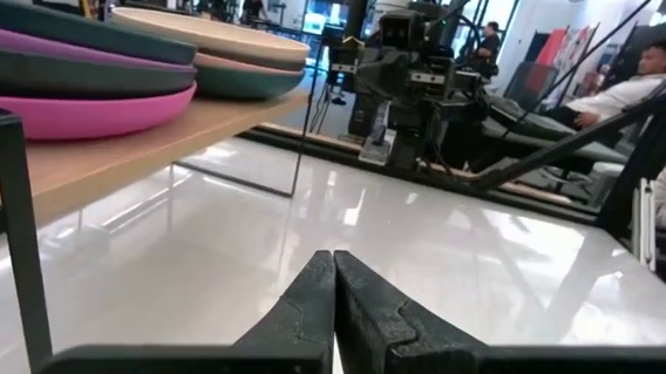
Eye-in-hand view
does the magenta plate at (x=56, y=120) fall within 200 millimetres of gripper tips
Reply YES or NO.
YES
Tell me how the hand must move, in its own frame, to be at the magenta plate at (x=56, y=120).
123 millimetres left, then 34 millimetres up, then 83 millimetres forward
